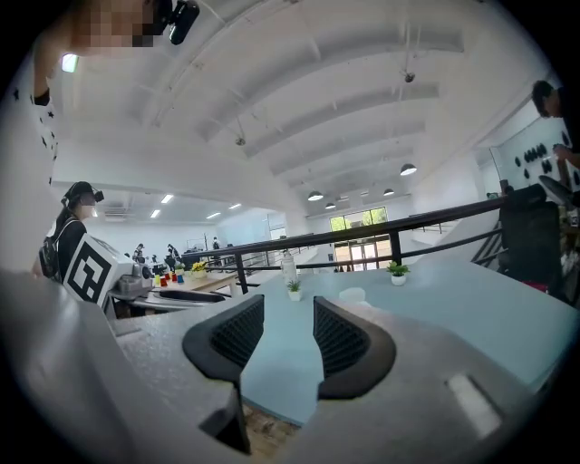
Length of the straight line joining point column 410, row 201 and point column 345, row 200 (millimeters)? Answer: ~2918 millimeters
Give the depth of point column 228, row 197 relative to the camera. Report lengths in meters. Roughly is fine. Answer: 3.52 meters from the camera.
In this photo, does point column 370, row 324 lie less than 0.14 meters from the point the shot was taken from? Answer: yes
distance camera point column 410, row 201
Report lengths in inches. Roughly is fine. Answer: Approximately 186 inches.
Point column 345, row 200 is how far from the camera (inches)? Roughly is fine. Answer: Around 238 inches.
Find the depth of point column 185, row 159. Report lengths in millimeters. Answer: I'd estimate 2479 millimeters.
